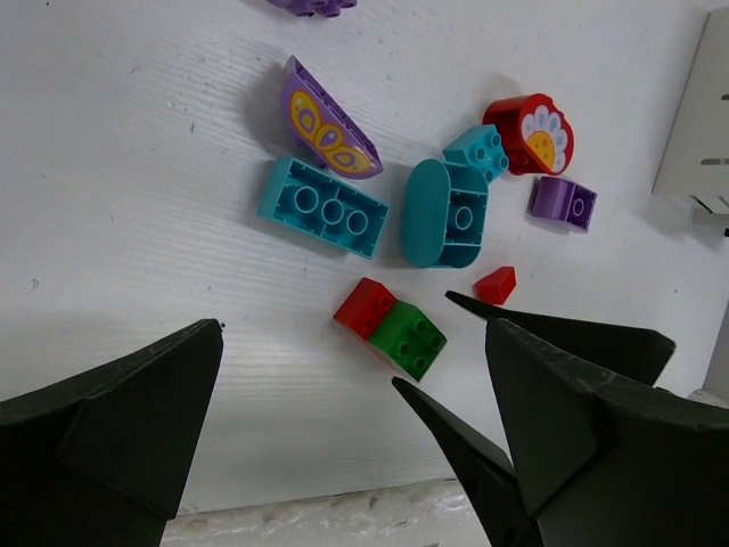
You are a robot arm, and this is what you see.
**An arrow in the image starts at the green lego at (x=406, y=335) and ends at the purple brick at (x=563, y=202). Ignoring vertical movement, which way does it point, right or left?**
right

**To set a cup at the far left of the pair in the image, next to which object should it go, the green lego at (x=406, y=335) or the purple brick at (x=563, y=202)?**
the green lego

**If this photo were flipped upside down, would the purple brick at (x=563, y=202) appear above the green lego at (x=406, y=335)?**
no

